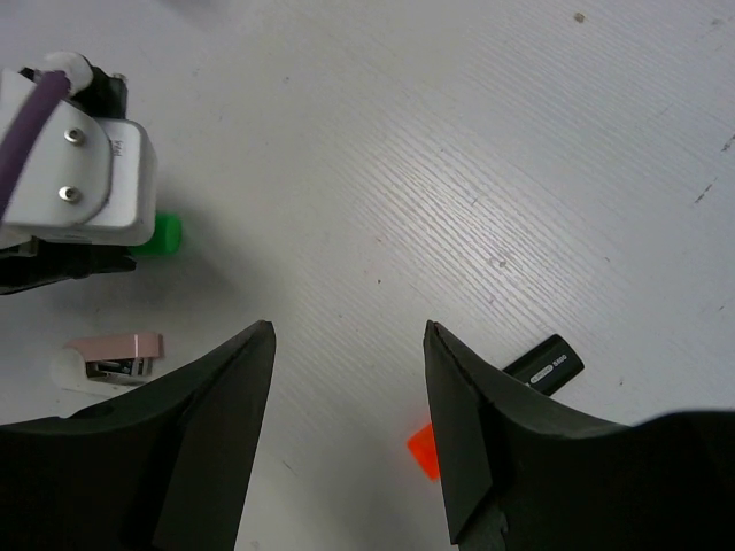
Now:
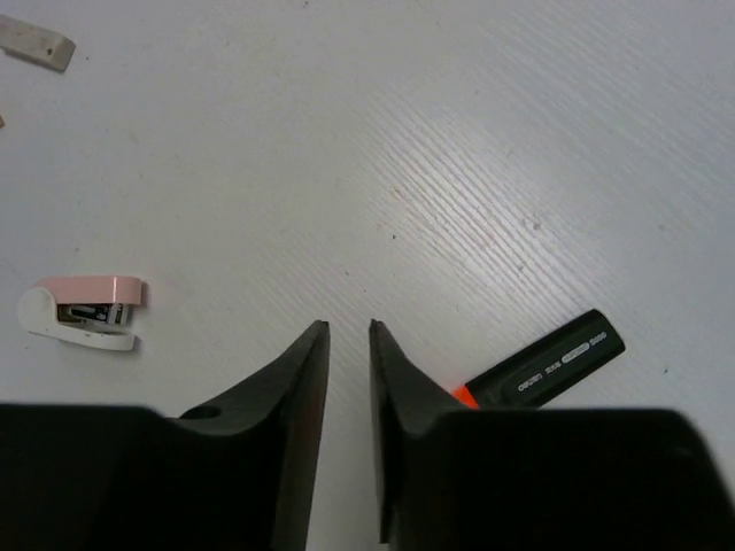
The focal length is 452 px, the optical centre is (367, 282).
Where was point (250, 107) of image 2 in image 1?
[245, 173]
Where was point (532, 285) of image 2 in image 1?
[502, 316]
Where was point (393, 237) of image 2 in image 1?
[379, 281]
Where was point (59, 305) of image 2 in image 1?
[87, 363]
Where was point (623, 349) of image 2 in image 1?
[582, 368]
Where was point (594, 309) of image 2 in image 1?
[556, 334]
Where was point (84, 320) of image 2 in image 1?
[109, 374]
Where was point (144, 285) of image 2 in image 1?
[160, 338]
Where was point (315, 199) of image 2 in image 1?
[307, 252]
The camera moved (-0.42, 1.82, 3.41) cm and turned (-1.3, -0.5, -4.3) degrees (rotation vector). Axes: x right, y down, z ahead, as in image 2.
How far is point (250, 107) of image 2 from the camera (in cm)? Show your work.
Same point in image 1: (245, 173)
Lens distortion: small
Without the rotation = (245, 173) rotated by (1.3, 0.5, 4.3) degrees = (257, 154)
Parallax in y = 154 − 107 = 47 px
Pixels from centre = 154 − 282 = -128 px
Depth = (focal length × move down − pixels from centre × move ahead) ÷ parallax = (452 × 1.82 − (-128) × 3.41) ÷ 47 = (822.64 − (-436.48)) ÷ 47 = 1259.12 ÷ 47 = 26.8 cm
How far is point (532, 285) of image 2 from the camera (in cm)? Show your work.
Same point in image 1: (502, 316)
Lens distortion: small
Without the rotation = (502, 316) rotated by (1.3, 0.5, 4.3) degrees = (504, 316)
Parallax in y = 316 − 285 = 31 px
Pixels from centre = 316 − 282 = 34 px
Depth = (focal length × move down − pixels from centre × move ahead) ÷ parallax = (452 × 1.82 − 34 × 3.41) ÷ 31 = (822.64 − 115.94) ÷ 31 = 706.7 ÷ 31 = 22.8 cm
